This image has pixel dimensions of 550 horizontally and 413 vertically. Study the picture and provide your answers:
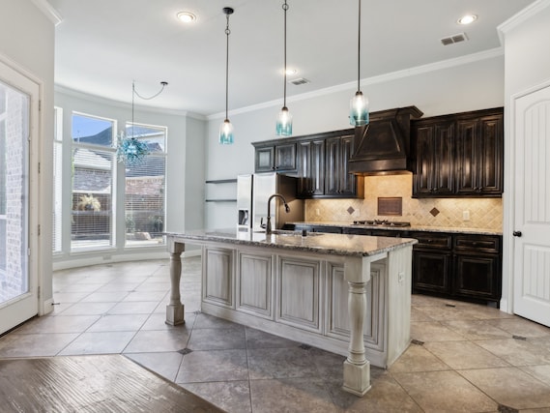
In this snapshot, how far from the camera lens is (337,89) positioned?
6.04 m

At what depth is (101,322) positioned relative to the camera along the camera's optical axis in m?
3.46

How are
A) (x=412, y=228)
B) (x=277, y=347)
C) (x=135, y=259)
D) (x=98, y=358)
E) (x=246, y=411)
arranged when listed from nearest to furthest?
(x=98, y=358) < (x=246, y=411) < (x=277, y=347) < (x=412, y=228) < (x=135, y=259)

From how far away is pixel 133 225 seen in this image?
7258 millimetres

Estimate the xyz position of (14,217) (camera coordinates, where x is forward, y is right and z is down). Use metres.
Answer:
(3.21, -2.47, 0.10)

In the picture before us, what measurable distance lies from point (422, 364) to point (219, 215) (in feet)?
19.1

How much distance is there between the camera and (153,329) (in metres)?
3.28

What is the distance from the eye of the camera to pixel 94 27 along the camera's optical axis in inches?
160

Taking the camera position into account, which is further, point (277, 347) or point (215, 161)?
point (215, 161)

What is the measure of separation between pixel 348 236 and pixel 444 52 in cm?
325

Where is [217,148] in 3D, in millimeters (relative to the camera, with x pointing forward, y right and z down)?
(7940, -1328, -1346)

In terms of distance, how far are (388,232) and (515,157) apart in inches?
67.2

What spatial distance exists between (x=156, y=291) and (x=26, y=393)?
4.11 m

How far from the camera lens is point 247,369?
8.26ft

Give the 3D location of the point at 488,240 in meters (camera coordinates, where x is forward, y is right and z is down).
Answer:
(4.14, 2.55, 0.41)

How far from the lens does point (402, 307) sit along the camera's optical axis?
9.17ft

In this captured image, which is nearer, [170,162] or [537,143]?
[537,143]

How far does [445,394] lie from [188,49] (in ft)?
15.5

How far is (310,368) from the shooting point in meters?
2.55

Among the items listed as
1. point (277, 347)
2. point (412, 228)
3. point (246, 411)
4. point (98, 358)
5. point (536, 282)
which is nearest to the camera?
point (98, 358)

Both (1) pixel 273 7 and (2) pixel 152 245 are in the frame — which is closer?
(1) pixel 273 7

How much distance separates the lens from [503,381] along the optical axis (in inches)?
94.1

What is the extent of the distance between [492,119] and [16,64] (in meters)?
5.29
